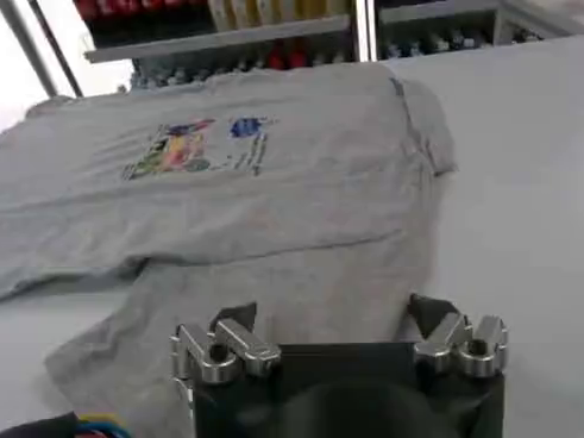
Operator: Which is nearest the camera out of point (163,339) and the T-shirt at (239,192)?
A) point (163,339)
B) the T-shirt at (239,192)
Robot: A)
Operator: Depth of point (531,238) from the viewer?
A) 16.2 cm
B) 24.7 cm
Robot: B)
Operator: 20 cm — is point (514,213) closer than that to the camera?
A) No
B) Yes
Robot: A)
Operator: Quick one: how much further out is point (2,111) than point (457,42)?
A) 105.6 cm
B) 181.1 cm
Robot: A)
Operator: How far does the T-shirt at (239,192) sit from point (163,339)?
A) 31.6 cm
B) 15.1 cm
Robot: B)
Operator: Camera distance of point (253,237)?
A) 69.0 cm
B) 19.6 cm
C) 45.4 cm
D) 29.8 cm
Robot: D)
